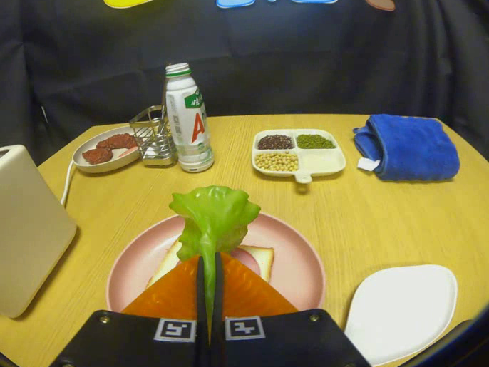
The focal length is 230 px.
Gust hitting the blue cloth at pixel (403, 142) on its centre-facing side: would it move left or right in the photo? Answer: Right.
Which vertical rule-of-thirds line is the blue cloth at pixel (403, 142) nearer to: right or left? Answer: Right.
